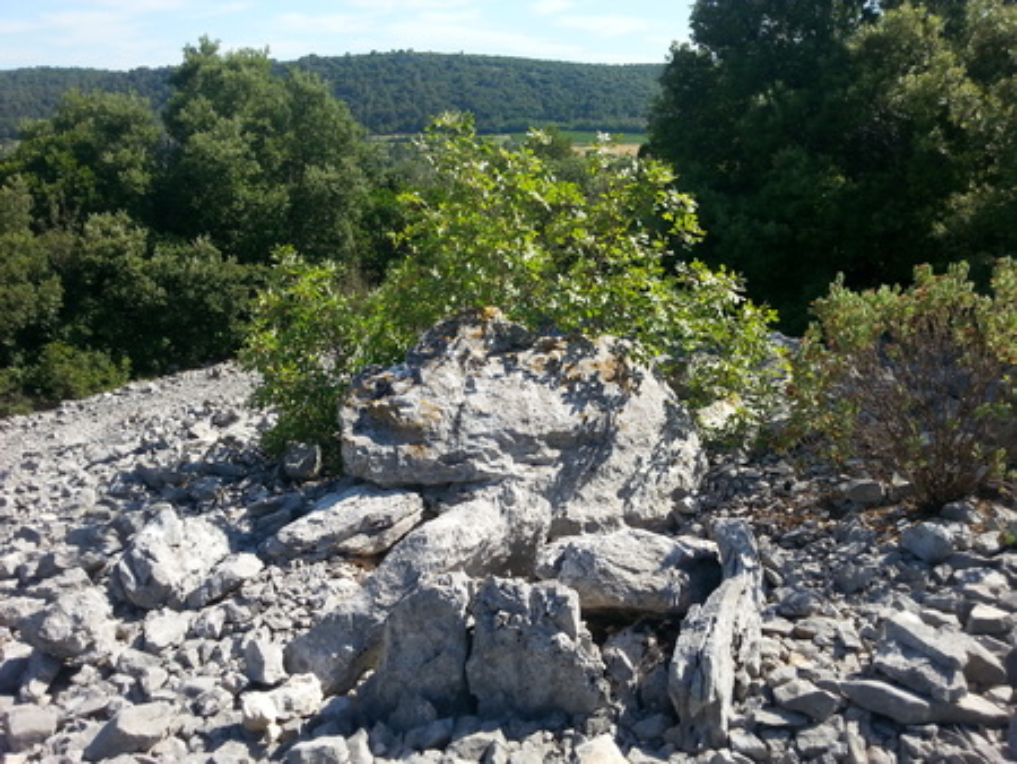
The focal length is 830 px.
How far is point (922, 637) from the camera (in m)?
3.604
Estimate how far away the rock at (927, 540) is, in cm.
452.7
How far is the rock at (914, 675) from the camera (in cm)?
345.5
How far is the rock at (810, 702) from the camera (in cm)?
355.3
